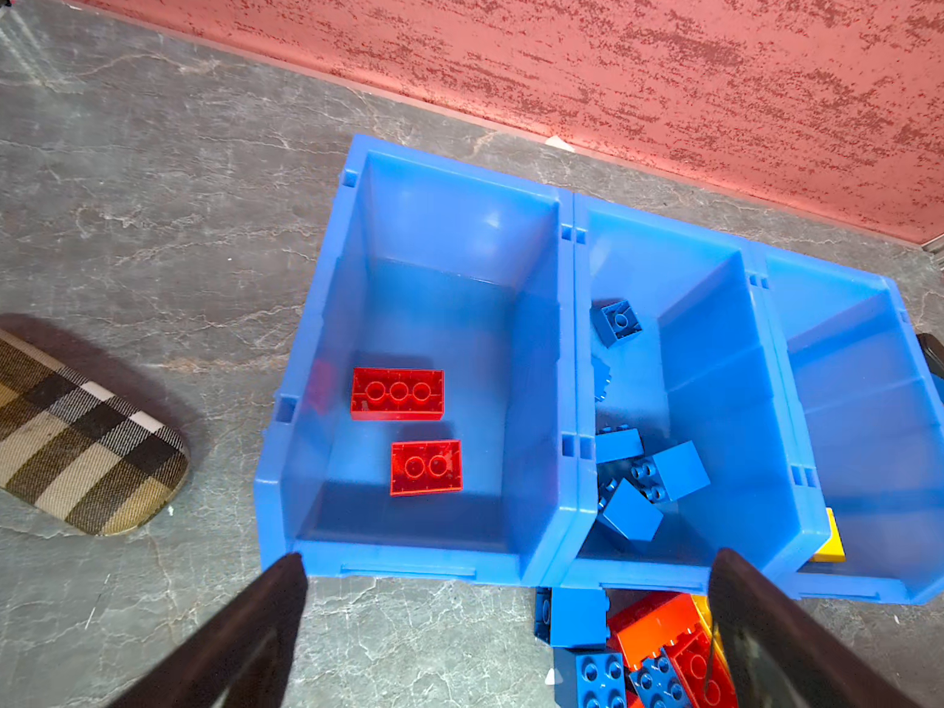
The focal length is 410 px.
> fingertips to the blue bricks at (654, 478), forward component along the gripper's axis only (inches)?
approx. 7 in
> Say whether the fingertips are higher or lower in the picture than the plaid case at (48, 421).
lower
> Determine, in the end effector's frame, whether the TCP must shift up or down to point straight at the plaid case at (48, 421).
down
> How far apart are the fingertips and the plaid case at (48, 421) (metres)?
approx. 0.29 m
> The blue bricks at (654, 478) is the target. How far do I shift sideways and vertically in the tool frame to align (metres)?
right: 0.11 m, then down: 0.14 m
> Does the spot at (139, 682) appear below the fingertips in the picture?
yes
